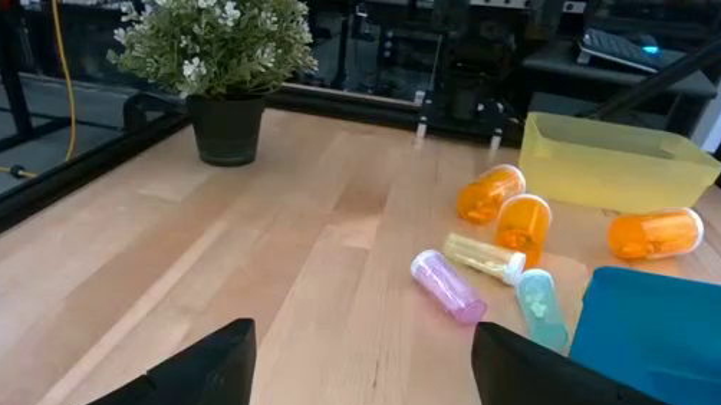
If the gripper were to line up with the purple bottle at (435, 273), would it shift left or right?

right

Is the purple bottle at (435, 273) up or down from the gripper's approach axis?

down

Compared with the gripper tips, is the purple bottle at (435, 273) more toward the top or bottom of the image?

top

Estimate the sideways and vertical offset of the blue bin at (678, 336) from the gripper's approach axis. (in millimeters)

right 216; down 88

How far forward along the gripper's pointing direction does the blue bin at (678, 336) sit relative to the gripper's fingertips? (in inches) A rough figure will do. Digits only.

6

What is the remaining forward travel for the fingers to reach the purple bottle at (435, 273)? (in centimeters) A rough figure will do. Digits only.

23

